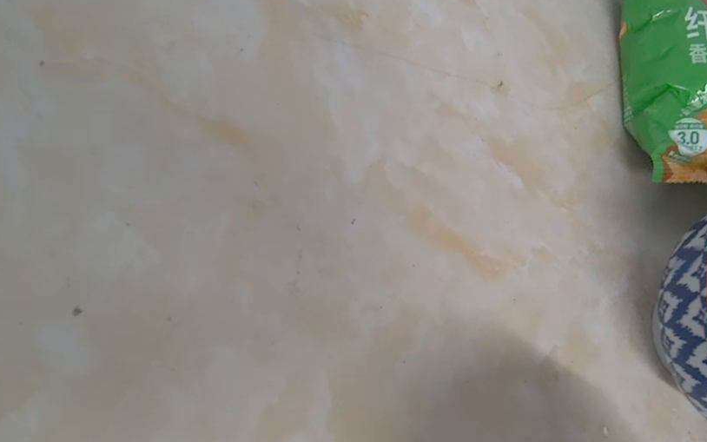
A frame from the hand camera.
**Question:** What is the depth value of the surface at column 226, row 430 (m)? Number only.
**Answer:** 0.185

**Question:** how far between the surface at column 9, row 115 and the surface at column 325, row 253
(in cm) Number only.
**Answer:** 10.3

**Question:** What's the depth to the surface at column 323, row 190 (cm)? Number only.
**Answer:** 22.2

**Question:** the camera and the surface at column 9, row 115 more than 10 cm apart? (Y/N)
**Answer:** Y

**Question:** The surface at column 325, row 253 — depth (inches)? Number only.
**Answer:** 8.5

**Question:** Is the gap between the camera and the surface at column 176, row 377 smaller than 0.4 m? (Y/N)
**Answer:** Y

